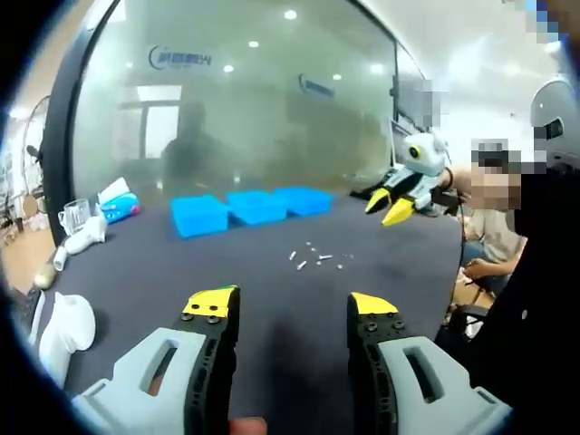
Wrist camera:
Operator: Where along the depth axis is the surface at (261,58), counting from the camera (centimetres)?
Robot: 58.9
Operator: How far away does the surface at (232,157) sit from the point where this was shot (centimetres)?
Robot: 66.0
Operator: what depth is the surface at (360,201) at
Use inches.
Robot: 30.7
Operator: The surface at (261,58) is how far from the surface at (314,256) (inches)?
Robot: 30.2
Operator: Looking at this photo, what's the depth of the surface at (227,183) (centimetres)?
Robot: 67.8
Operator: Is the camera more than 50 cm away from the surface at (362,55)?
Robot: Yep
